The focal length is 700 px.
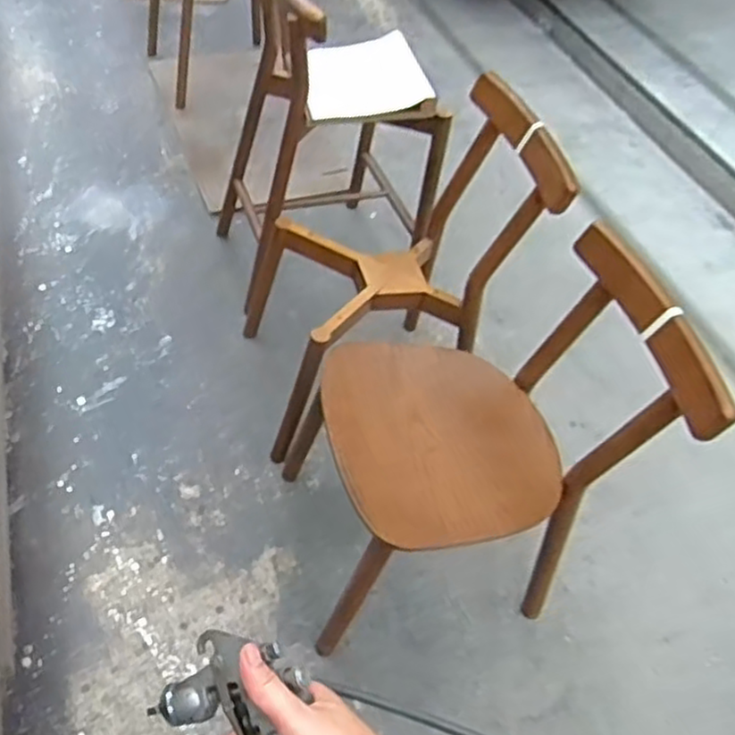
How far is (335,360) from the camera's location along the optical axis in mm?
1367

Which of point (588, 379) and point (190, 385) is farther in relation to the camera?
point (588, 379)

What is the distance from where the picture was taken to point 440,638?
1.666 meters

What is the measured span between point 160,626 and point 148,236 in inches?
54.10

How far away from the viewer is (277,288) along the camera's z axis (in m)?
2.130

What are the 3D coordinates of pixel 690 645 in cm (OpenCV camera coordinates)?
(70.8, 64.4, 181.9)

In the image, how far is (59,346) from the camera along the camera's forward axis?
6.357 feet

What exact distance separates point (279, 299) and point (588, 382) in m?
0.921

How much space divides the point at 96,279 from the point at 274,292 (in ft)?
1.962

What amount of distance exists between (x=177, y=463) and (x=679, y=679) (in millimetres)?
1259

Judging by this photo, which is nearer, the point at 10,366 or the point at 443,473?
the point at 443,473

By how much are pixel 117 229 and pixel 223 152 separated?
0.538 metres

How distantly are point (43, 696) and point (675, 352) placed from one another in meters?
1.325

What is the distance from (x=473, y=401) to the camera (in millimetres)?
1449

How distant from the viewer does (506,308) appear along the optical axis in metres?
2.373

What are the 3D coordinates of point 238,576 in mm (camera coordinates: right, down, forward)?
(-312, 493, 1612)

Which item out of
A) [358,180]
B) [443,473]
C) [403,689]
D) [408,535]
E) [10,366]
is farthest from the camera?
[358,180]

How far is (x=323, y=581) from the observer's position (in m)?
1.649

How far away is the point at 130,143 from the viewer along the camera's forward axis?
269.1 centimetres

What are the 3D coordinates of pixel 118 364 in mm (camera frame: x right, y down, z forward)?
(-730, -10, 1929)

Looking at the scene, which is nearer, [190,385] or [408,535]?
[408,535]

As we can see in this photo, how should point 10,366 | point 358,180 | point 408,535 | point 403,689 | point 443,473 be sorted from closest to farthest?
point 408,535, point 443,473, point 403,689, point 10,366, point 358,180

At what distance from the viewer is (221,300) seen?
2.233 meters
